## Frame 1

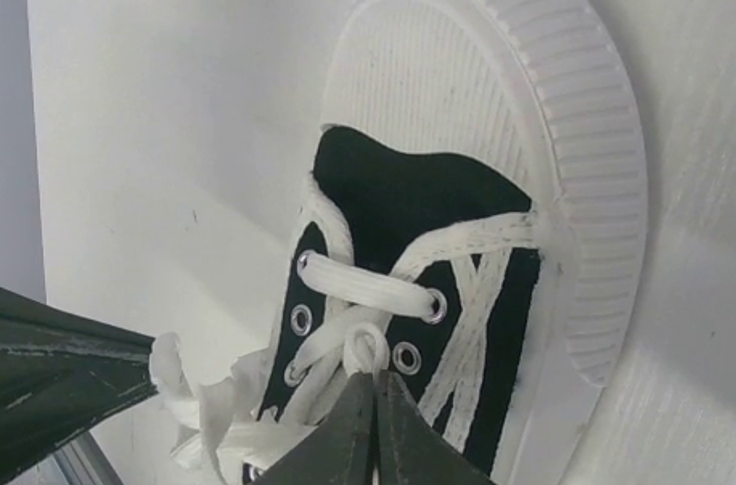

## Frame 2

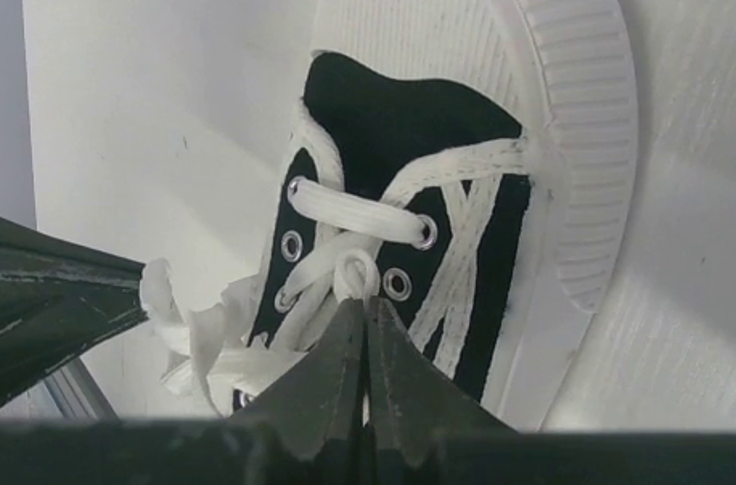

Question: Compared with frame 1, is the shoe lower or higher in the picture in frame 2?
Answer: Higher

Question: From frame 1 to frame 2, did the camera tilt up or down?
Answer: Down

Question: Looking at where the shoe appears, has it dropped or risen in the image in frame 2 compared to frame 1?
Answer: Risen

